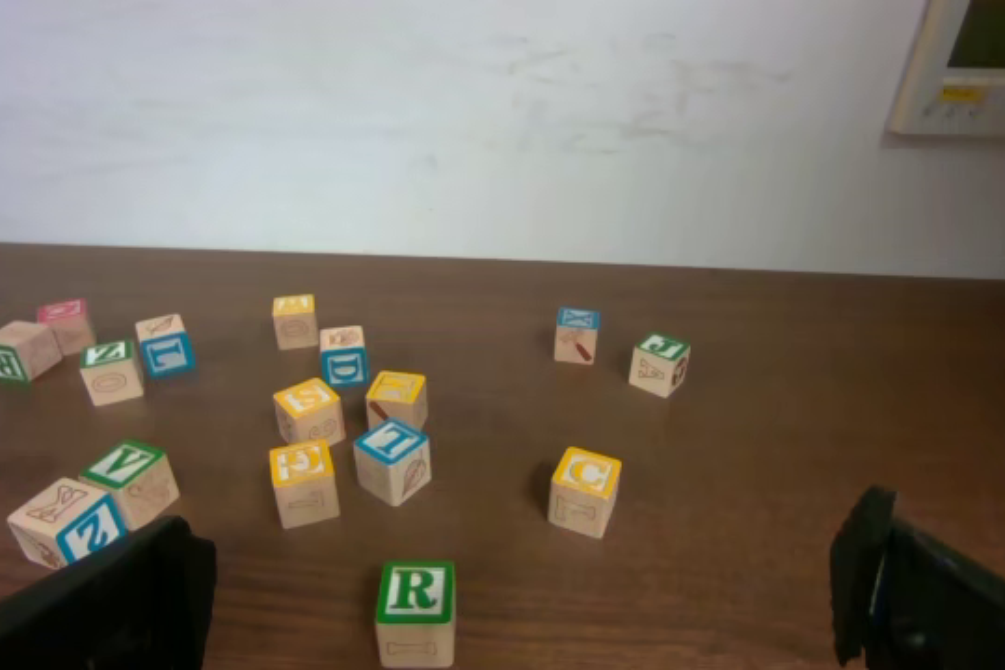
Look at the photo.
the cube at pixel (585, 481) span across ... 1.3 inches
